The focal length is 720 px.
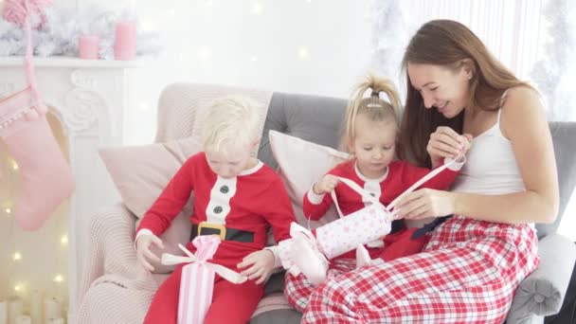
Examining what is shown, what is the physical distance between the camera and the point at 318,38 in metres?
3.07

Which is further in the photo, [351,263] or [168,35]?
[168,35]

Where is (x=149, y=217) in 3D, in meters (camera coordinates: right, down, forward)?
(-0.39, 0.16, 2.02)

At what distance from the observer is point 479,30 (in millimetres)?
2527

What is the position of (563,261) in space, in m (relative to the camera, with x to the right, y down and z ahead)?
(0.69, 0.25, 1.79)

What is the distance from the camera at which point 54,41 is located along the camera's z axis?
2.49 meters

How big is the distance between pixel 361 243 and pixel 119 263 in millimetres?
677

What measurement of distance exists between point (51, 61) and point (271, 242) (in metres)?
1.04

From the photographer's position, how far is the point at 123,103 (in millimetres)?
2633

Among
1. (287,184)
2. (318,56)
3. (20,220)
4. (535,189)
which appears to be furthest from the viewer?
(318,56)

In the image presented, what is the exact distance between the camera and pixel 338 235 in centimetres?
180

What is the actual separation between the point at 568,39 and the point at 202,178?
119 centimetres

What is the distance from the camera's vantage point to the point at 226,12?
3.07 metres

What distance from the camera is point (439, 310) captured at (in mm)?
1604

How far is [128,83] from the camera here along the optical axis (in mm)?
2695

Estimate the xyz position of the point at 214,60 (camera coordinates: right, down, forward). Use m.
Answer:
(-0.32, -0.44, 3.10)

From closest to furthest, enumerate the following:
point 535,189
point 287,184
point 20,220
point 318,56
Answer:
1. point 535,189
2. point 287,184
3. point 20,220
4. point 318,56

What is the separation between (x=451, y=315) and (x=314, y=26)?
1.75 metres

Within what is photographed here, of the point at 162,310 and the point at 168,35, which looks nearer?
the point at 162,310

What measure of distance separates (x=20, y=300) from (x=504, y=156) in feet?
6.57

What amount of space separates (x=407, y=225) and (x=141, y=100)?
143 cm

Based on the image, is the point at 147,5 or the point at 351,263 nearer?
the point at 351,263

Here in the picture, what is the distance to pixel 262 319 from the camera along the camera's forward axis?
178cm
